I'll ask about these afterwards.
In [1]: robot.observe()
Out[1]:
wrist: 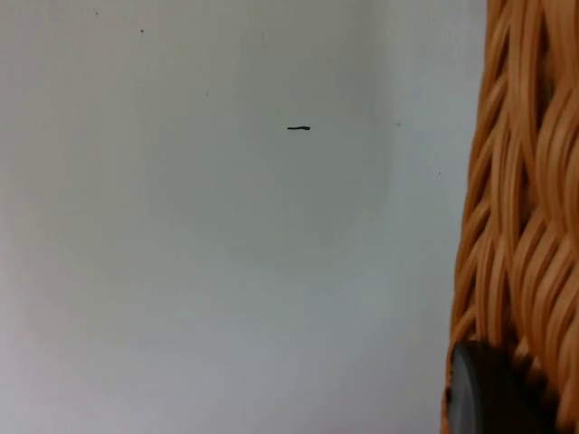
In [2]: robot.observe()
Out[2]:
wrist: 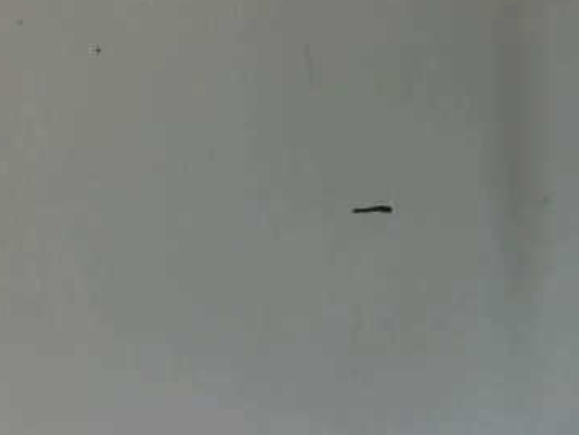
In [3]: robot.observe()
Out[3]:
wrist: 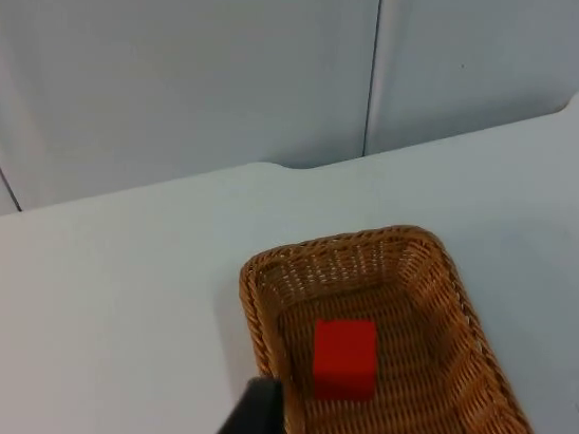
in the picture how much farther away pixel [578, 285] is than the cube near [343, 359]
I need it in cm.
13.0

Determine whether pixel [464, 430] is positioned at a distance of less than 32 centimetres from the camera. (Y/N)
N

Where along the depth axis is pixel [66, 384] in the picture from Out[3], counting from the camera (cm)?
56.5

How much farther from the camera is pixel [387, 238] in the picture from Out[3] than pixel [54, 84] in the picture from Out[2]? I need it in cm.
29.5

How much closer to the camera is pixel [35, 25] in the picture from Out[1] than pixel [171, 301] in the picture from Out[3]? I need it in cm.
36.0

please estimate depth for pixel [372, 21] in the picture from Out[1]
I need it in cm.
32.9

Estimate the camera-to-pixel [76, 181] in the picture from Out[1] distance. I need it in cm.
28.5

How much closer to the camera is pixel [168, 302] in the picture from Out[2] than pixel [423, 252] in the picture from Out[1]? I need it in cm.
6.8

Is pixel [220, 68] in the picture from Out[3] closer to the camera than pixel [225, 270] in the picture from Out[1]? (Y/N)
N

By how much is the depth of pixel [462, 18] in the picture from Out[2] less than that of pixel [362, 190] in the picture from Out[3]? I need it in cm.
38.3

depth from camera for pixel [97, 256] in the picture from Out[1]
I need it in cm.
29.8

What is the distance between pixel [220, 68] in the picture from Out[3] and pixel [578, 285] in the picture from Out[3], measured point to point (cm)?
41.0

